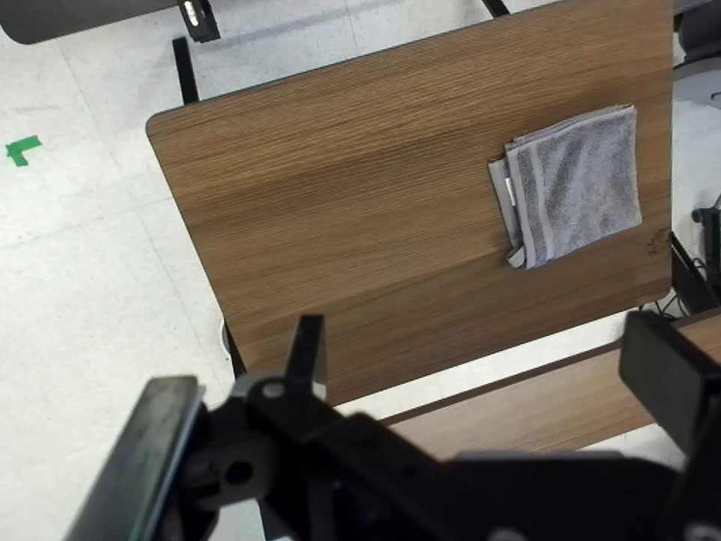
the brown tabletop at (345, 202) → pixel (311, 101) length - 13 cm
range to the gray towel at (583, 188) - 75 cm
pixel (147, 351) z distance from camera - 149 cm
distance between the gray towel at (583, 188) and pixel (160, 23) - 92 cm
